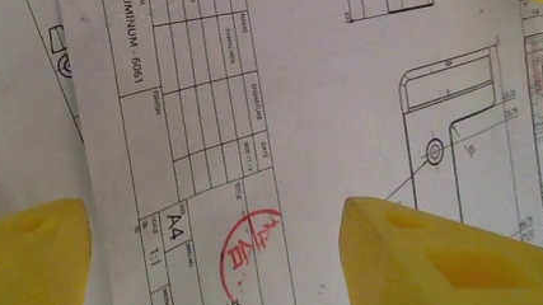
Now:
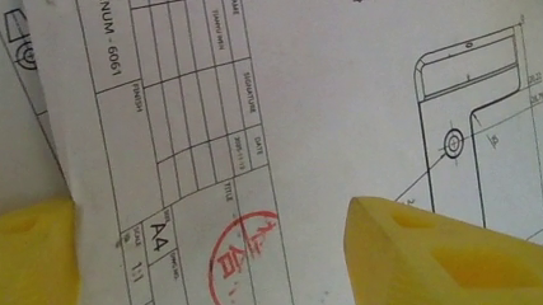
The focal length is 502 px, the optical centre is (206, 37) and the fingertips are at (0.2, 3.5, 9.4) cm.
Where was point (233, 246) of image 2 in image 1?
[241, 240]
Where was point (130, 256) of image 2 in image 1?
[148, 241]
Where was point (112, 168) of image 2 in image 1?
[132, 163]
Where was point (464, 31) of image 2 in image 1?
[444, 50]
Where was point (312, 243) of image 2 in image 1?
[311, 240]
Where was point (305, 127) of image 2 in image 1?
[305, 134]
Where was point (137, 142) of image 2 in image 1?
[156, 142]
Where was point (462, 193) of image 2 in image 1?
[442, 198]
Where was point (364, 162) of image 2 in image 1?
[355, 166]
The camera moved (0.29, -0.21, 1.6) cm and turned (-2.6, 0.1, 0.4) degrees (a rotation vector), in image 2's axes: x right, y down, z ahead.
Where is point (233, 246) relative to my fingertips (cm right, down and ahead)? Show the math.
Same point in image 1: (241, 240)
Lens distortion: small
Without the rotation = (241, 240) rotated by (2.6, -0.1, -0.4) degrees = (241, 214)
Disparity in y = 214 - 246 = -32 px
Pixels from centre = 214 - 37 = 177 px
Depth = (focal length * move down - pixels from centre * move ahead) / disparity = (502 * (-0.21) - 177 * 1.6) / (-32) = (-105.42 - 283.2) / (-32) = -388.62 / (-32) = 12.1 cm
Right of the camera = (x - centre x) * depth / focal length = (233 - 206) * 12.1 / 502 = 0.7 cm
Down from the camera = (y - centre y) * depth / focal length = (246 - 37) * 12.1 / 502 = 5.0 cm
From the fingertips = (right, down, depth) - fingertips = (0.7, 5.0, 12.1) - (0.2, 3.5, 9.4) = (0.5, 1.5, 2.7) cm
Between the fingers? no
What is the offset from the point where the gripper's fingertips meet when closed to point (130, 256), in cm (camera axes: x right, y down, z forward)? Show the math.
Same point in image 1: (148, 241)
Lens distortion: small
Without the rotation = (148, 241) rotated by (2.6, -0.1, -0.4) degrees = (149, 215)
Disparity in y = 215 - 256 = -41 px
Pixels from centre = 215 - 37 = 178 px
Depth = (focal length * move down - pixels from centre * move ahead) / disparity = (502 * (-0.21) - 178 * 1.6) / (-41) = (-105.42 - 284.8) / (-41) = -390.22 / (-41) = 9.5 cm
Right of the camera = (x - centre x) * depth / focal length = (130 - 206) * 9.5 / 502 = -1.4 cm
Down from the camera = (y - centre y) * depth / focal length = (256 - 37) * 9.5 / 502 = 4.1 cm
From the fingertips = (right, down, depth) - fingertips = (-1.4, 4.1, 9.5) - (0.2, 3.5, 9.4) = (-1.6, 0.6, 0.1) cm
Between the fingers? yes
